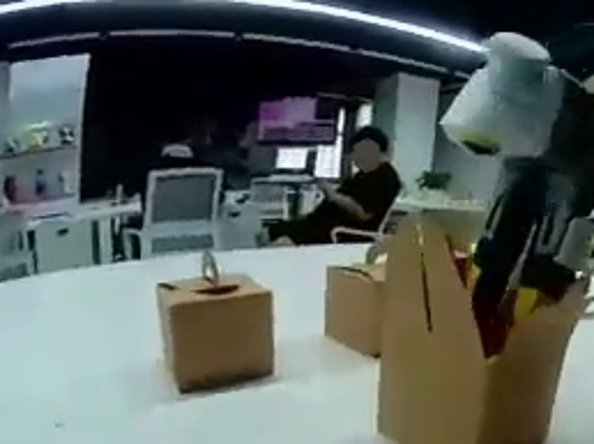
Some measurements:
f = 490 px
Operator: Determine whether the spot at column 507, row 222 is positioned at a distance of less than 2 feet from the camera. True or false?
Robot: true
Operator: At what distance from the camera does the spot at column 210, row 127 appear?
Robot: Along the camera's viewing axis, the spot at column 210, row 127 is 17.8 feet out.
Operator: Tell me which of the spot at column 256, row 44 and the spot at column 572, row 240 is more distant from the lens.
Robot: Between the spot at column 256, row 44 and the spot at column 572, row 240, the greater distance from the camera belongs to the spot at column 256, row 44.
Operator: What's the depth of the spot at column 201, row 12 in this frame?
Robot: The camera sees the spot at column 201, row 12 at a depth of 15.0 feet.
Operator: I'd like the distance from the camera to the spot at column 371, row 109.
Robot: The estimated depth of the spot at column 371, row 109 from the camera is 21.2 feet.
